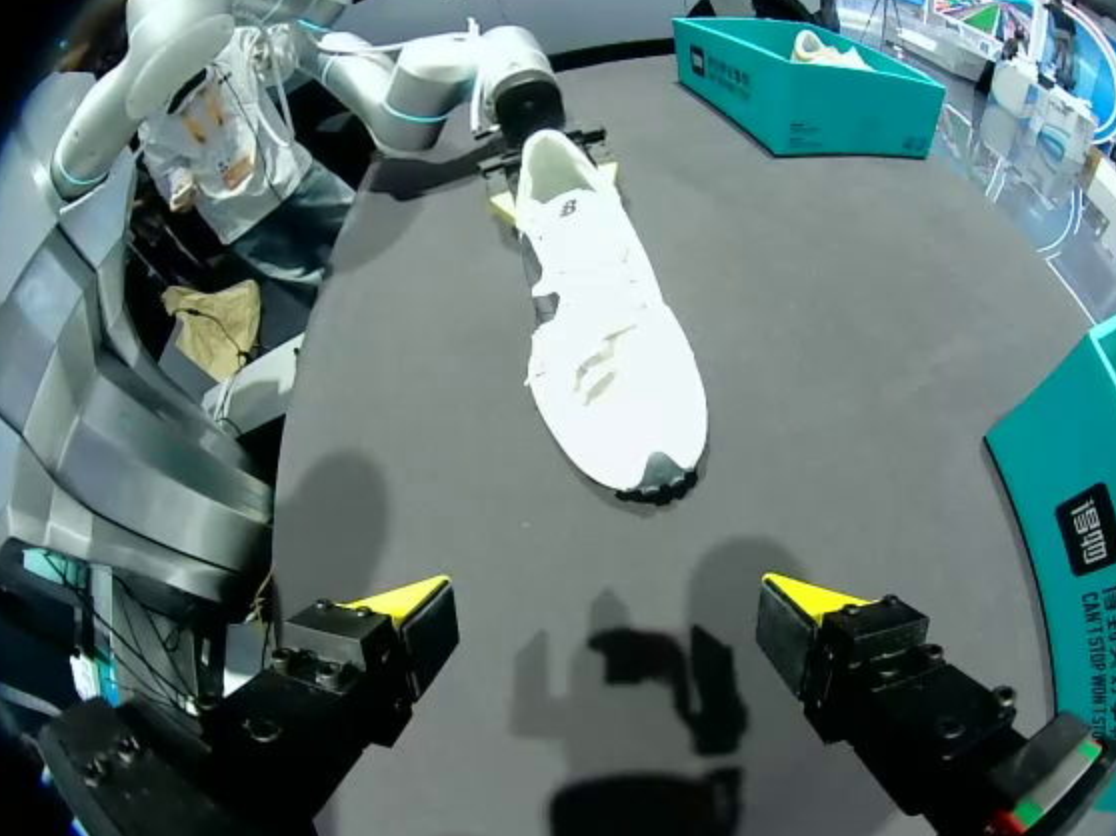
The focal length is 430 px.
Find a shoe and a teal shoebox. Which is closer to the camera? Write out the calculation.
Shoe: pixel (613, 381), depth ≈ 24.4 cm
Teal shoebox: pixel (805, 111), depth ≈ 36.2 cm
Comparison: 24.4 < 36.2
Closer to the camera: shoe
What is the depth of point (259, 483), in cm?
54.3
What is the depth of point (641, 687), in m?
0.215
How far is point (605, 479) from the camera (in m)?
0.240
